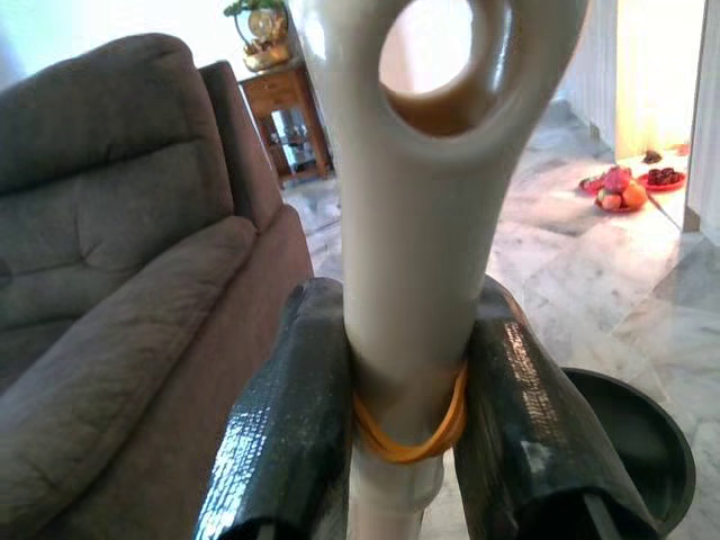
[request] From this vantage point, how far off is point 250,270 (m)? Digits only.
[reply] 0.92
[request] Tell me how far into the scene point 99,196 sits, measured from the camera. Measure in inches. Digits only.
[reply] 36
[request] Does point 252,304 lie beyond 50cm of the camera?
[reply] Yes.
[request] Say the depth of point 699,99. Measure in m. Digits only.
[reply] 1.22
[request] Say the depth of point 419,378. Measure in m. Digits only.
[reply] 0.07
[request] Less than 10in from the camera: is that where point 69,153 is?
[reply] No.
